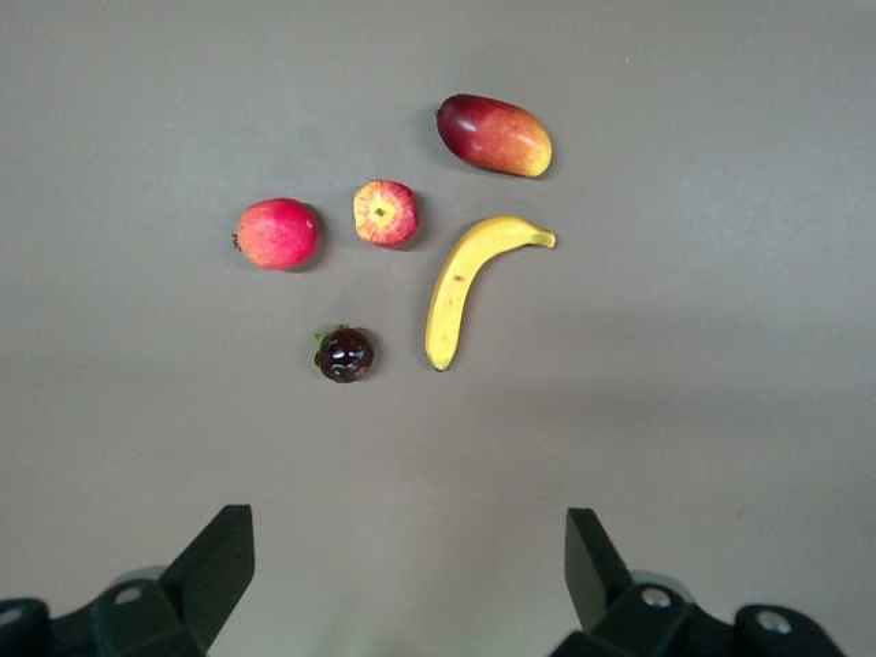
If someone looked at this image through the back of the sheet, on which side of the long yellow banana would they see the plain red fruit at column 275, row 236, left or right? -> Right.
So that the arms' paths don't cross, which object should the right-hand arm in the image handle, the plain red fruit at column 275, row 236 or the long yellow banana? -> The long yellow banana.
